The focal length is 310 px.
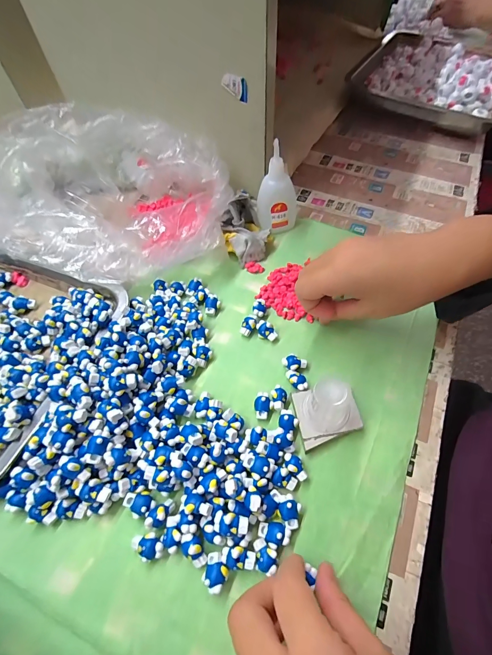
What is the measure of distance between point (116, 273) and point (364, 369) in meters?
0.251

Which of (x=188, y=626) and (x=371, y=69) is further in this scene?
(x=371, y=69)

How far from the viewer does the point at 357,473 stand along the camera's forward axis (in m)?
0.222

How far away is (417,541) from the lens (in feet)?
0.643

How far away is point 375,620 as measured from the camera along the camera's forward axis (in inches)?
6.87

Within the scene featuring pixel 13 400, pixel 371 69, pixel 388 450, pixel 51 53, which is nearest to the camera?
pixel 388 450

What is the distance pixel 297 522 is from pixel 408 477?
0.091 m

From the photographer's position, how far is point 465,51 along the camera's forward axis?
52.9cm

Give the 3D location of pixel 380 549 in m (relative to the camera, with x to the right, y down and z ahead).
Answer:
(0.091, 0.150, 0.194)

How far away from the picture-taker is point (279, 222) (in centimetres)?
37.3

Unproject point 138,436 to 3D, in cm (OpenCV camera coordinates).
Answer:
(-7.9, 8.3, 23.6)

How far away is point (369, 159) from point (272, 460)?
0.443 meters

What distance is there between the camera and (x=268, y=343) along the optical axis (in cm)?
29.6

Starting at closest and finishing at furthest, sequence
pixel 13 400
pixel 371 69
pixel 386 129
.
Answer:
pixel 13 400 < pixel 386 129 < pixel 371 69

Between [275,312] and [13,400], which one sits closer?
[13,400]

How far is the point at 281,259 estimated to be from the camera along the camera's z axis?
359mm

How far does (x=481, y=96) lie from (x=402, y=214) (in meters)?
0.262

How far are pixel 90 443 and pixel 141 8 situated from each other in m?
0.432

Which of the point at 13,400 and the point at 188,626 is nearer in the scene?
the point at 188,626

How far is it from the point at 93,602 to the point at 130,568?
27mm

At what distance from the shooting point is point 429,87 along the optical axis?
19.50 inches

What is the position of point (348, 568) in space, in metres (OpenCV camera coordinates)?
(0.067, 0.159, 0.189)

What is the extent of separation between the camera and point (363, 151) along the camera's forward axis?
0.469 metres
